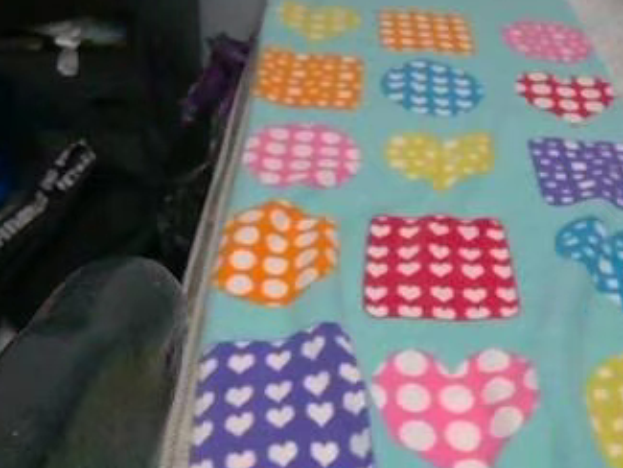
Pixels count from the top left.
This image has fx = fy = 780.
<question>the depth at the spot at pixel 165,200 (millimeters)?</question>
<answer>1038 mm</answer>
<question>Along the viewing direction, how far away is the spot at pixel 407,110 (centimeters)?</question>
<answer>91.6 cm</answer>
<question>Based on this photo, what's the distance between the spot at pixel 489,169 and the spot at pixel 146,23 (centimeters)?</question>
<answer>50.8 cm</answer>
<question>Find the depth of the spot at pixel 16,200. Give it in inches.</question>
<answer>47.6 in</answer>
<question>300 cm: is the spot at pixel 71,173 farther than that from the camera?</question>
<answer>No</answer>
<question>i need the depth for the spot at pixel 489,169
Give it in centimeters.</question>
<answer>82.5 cm</answer>
